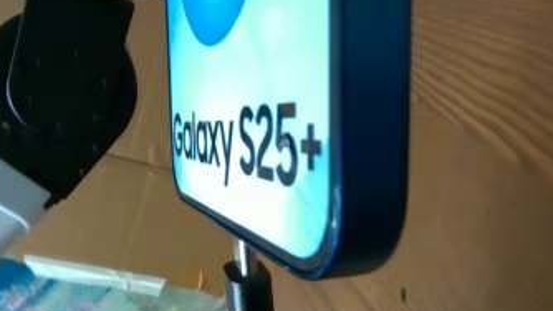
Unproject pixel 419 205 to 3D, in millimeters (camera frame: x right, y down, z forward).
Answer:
(128, 46, 489)

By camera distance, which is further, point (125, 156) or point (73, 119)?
point (125, 156)

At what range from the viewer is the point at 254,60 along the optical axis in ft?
0.22

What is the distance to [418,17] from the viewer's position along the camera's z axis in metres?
0.57

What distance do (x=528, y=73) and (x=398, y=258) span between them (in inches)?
7.54

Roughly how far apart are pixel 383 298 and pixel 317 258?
0.47 meters

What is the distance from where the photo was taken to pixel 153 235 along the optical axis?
88.5cm

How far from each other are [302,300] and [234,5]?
611mm

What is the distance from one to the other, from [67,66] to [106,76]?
14mm

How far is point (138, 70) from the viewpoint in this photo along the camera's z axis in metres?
0.78

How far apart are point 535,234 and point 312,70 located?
1.185 feet

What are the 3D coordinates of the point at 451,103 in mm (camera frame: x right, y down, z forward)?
(153, -45, 487)

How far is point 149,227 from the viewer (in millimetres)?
878

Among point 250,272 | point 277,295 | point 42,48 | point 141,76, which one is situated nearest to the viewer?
point 250,272

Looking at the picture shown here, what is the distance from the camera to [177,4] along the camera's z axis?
0.323ft

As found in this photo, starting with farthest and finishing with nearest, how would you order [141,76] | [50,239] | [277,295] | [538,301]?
[50,239] → [141,76] → [277,295] → [538,301]

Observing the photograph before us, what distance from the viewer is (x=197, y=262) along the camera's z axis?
0.92 meters

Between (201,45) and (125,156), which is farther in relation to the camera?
(125,156)

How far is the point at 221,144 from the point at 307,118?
2.9cm

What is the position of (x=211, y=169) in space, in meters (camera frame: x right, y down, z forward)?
(-0.010, 0.002, 0.085)

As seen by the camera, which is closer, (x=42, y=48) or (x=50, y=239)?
(x=42, y=48)

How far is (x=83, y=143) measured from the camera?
0.20 meters

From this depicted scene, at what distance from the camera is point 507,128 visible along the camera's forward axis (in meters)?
0.41
